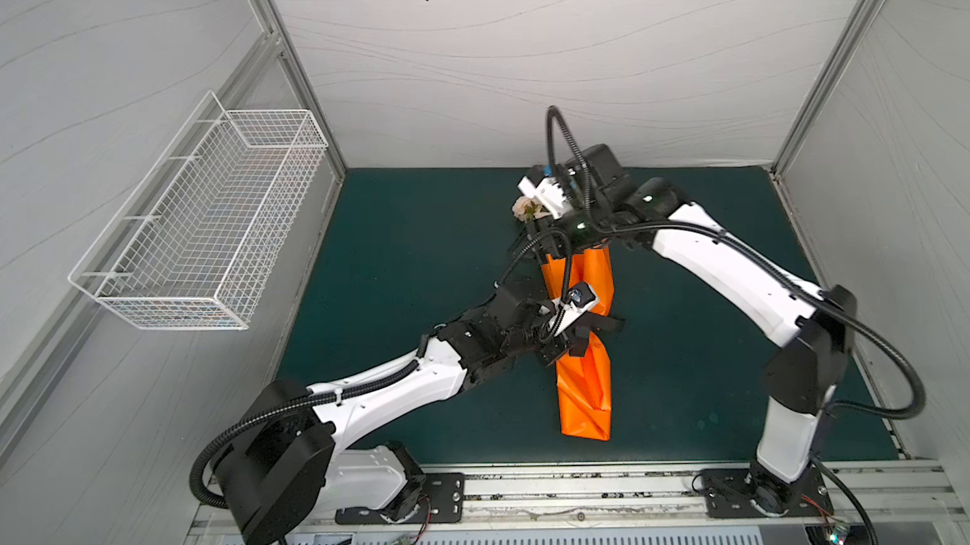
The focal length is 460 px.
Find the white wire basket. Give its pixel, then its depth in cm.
(199, 243), 69.6 cm
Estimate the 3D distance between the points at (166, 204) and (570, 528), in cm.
77.5
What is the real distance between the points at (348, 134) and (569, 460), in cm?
91.3
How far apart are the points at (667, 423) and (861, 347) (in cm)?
48.4
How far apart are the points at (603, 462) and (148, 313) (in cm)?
70.6
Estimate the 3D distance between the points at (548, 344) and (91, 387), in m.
0.590
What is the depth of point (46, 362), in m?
0.494
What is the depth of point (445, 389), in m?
0.561
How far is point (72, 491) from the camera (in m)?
0.557
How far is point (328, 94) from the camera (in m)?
1.077
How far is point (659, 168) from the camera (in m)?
1.242
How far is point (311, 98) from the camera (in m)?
1.069
